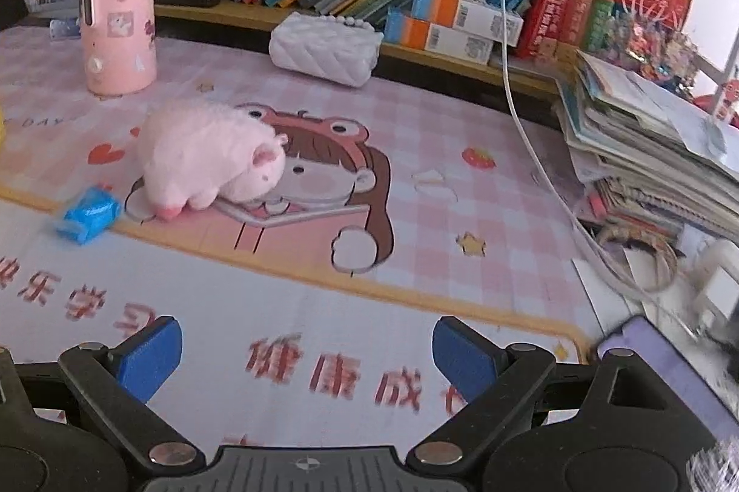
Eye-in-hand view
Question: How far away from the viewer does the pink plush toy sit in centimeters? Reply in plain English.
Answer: Around 29.4 centimetres.

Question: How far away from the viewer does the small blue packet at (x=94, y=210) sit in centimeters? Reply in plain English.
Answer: Around 28.9 centimetres.

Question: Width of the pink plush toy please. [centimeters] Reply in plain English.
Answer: Roughly 9.5 centimetres.

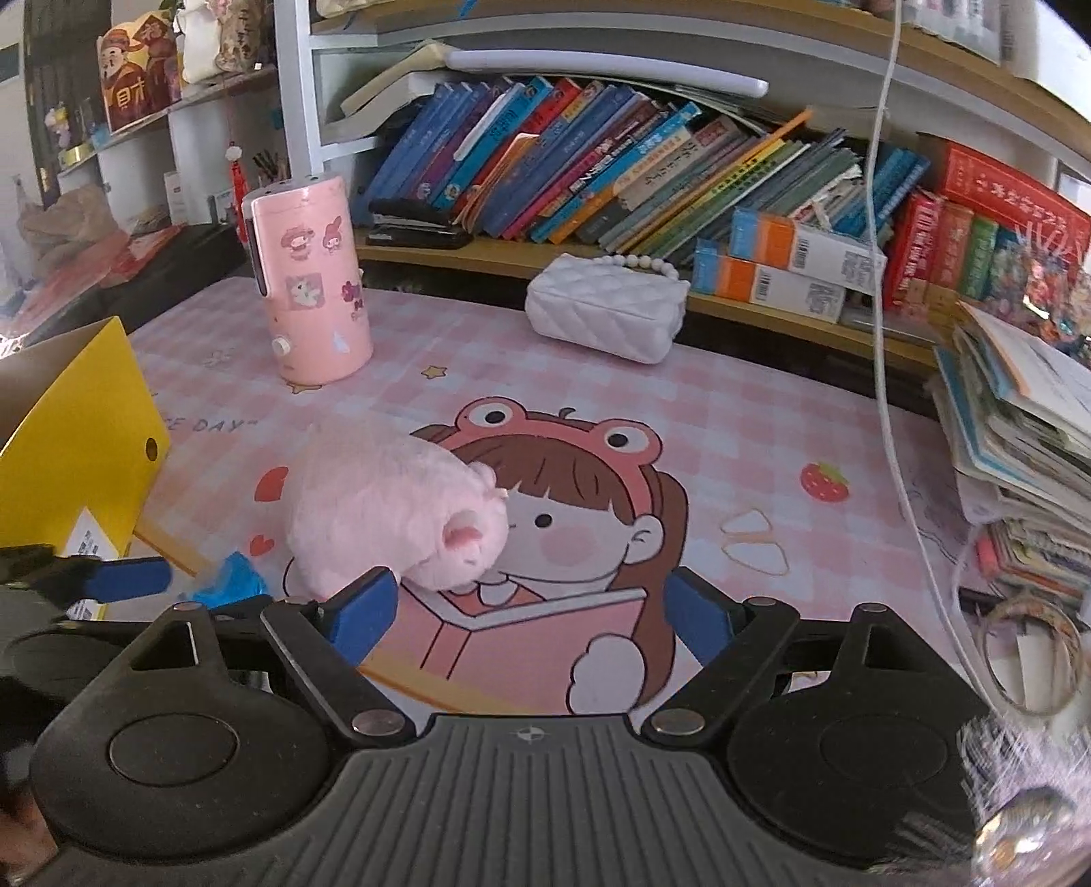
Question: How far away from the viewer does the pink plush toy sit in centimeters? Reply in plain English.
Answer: Around 20.6 centimetres.

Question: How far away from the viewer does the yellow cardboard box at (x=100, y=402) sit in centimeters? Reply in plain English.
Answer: Around 24.1 centimetres.

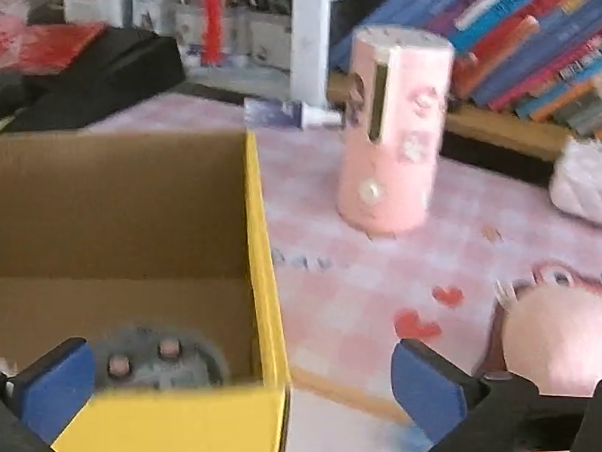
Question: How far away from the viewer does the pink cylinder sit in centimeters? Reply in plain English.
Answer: Around 38.5 centimetres.

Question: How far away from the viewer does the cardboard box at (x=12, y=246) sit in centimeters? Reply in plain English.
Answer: Around 38.7 centimetres.

